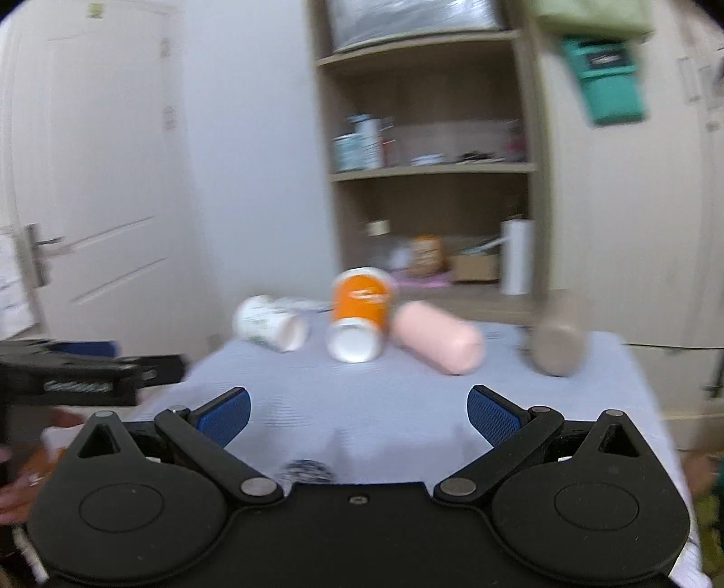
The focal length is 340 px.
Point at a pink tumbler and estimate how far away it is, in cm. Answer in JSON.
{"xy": [443, 339], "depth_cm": 35.9}
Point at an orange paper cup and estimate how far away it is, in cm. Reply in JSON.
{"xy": [363, 295], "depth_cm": 44.5}
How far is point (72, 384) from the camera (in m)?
0.122
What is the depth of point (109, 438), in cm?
6.7
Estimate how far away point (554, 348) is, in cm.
31.9
